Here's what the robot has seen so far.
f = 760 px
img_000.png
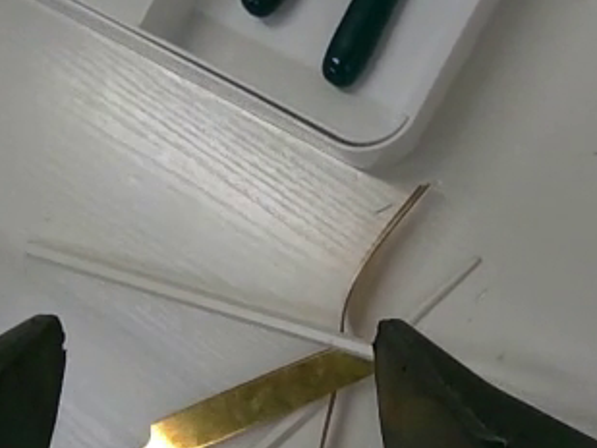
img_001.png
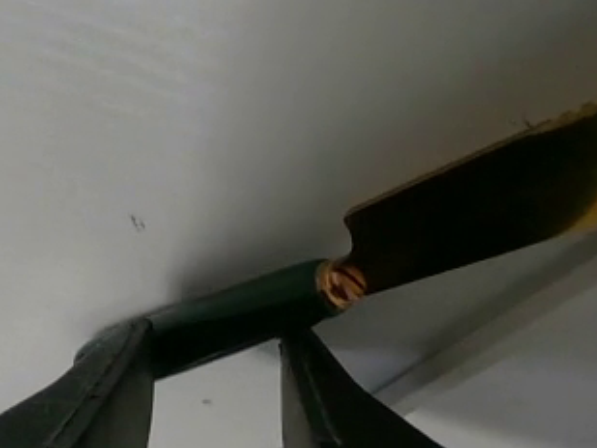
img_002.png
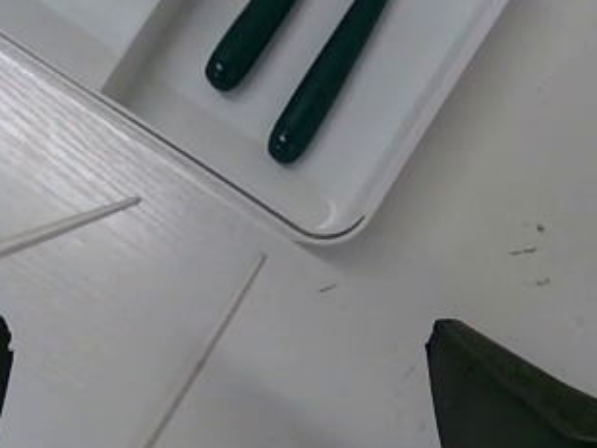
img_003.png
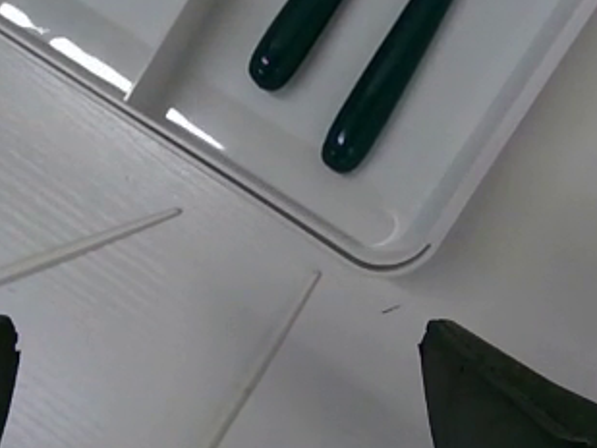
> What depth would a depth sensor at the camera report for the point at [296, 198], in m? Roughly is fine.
0.27 metres
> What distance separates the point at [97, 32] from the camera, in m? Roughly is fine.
0.26 metres
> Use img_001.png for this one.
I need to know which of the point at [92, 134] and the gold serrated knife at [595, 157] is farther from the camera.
the point at [92, 134]
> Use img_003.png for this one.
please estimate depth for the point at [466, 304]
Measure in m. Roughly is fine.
0.27 metres
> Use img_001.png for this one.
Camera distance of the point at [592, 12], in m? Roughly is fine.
0.09 metres
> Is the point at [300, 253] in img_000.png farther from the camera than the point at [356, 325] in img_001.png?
yes
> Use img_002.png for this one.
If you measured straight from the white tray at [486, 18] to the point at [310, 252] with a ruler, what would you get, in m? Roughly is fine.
0.11 metres
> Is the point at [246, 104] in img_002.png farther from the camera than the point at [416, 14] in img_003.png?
yes
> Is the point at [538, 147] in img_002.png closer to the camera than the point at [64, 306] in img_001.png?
no
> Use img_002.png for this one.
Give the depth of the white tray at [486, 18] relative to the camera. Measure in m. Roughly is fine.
0.28 metres
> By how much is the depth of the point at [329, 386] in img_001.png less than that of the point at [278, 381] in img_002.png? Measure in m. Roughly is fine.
0.20 metres
